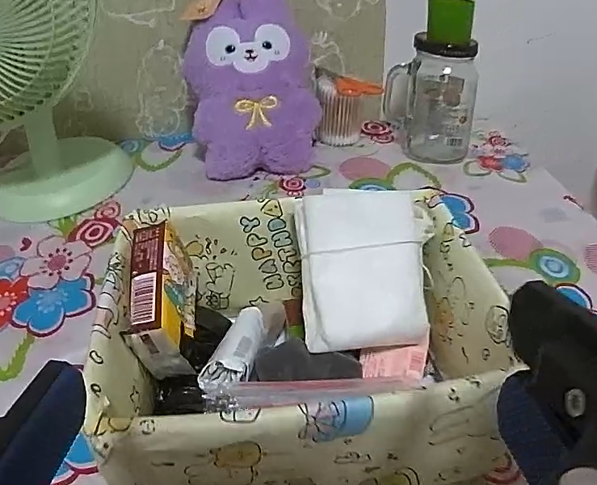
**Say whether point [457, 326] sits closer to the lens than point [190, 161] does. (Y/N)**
Y

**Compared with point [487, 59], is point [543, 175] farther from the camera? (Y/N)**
N

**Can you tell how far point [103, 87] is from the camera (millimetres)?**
Somewhere near 575 mm.

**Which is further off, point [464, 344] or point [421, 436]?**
Point [464, 344] is the more distant one.

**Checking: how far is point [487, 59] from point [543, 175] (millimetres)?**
It comes to 208 mm.

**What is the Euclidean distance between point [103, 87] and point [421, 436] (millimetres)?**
Estimated: 559 mm.

